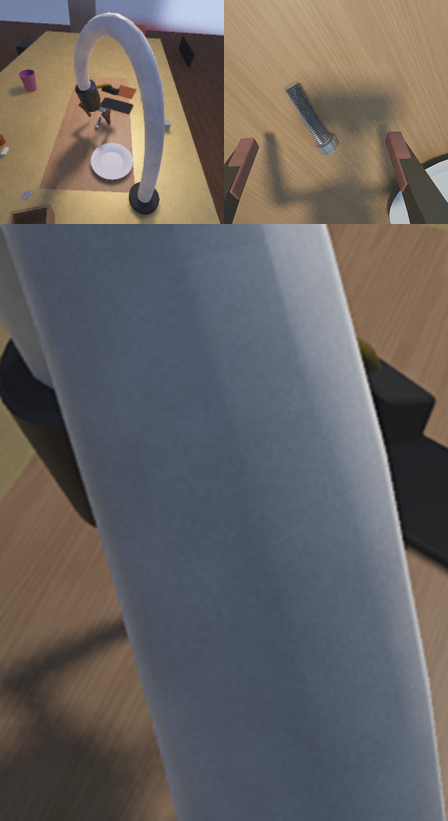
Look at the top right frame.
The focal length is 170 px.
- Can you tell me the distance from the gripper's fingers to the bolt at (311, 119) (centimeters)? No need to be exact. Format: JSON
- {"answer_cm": 2}
